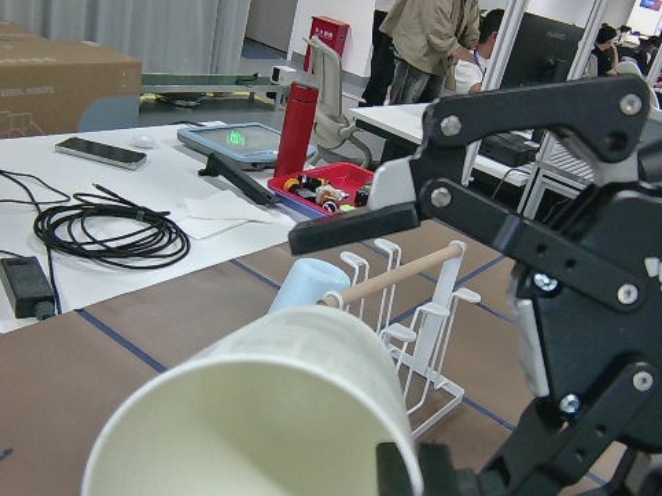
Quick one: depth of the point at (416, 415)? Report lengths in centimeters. 69.5
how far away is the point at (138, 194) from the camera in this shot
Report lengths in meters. 1.225
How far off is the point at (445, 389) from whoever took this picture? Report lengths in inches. 29.4
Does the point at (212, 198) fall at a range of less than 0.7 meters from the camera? No
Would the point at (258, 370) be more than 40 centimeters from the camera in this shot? No
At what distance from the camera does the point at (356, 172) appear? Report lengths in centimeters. 156.3
